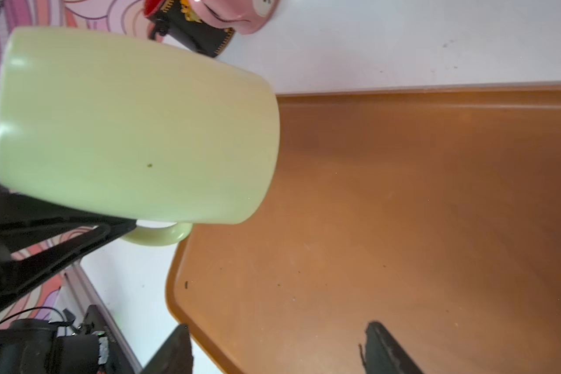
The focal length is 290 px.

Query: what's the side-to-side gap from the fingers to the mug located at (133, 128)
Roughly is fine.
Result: 0.06 m left.
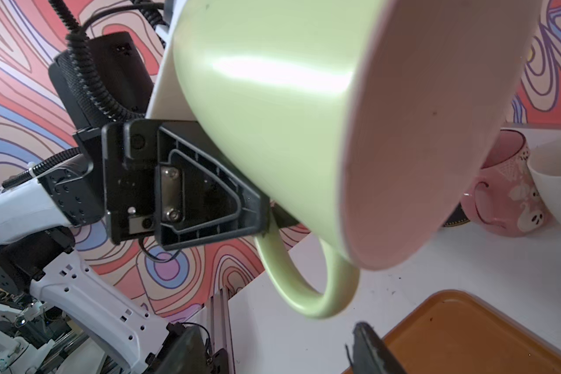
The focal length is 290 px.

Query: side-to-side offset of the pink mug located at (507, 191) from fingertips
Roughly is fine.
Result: 0.30 m right.
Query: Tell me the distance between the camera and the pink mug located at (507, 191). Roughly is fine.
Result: About 0.38 m.
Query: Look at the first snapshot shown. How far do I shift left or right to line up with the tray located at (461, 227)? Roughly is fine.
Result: 0.13 m right.
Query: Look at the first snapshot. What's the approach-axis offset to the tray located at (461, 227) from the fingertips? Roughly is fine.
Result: About 0.10 m.
